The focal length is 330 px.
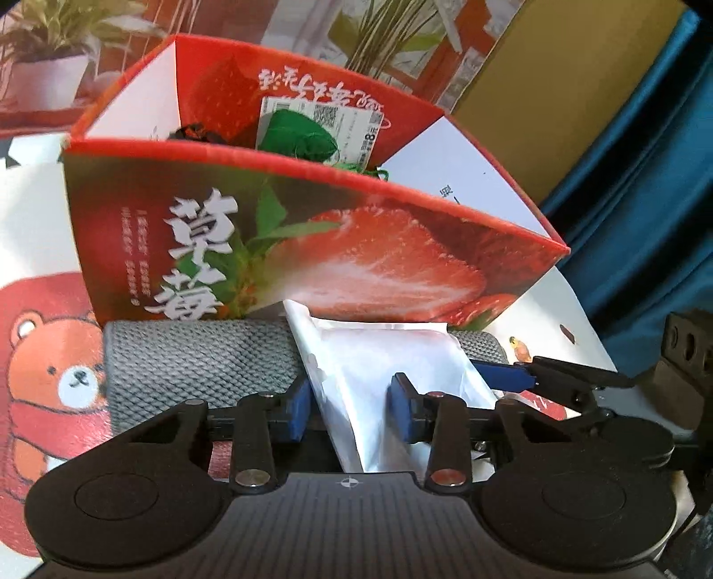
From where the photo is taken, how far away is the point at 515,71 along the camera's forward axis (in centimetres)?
47.4

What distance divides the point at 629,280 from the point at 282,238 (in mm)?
583

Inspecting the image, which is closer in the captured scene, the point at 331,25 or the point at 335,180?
the point at 335,180

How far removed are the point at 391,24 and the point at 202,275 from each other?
50.4cm

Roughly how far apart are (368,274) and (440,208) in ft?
0.168

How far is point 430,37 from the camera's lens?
1.378ft

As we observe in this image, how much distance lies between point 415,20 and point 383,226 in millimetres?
488

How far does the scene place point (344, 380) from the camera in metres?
0.149

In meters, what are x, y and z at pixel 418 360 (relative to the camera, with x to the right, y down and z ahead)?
(0.038, 0.034, 0.185)

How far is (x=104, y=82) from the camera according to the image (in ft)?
0.983

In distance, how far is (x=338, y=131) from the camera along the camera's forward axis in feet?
1.052

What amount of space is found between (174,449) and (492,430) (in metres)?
0.087

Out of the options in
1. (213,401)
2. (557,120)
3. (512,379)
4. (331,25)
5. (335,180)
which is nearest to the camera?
(335,180)

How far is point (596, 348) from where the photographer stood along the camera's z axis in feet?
1.410

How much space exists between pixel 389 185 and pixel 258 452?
0.110 metres

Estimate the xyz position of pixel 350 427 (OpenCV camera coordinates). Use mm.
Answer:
(0, 53, 134)

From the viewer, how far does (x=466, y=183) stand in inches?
11.41

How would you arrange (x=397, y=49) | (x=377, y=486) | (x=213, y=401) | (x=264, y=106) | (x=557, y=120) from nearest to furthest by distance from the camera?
(x=377, y=486) → (x=213, y=401) → (x=264, y=106) → (x=397, y=49) → (x=557, y=120)

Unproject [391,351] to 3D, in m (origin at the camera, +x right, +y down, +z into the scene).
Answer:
(0.023, 0.028, 0.181)

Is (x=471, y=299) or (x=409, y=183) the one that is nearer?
(x=471, y=299)

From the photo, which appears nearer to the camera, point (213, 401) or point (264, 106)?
point (213, 401)

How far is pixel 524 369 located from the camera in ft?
0.699

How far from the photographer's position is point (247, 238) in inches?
5.25
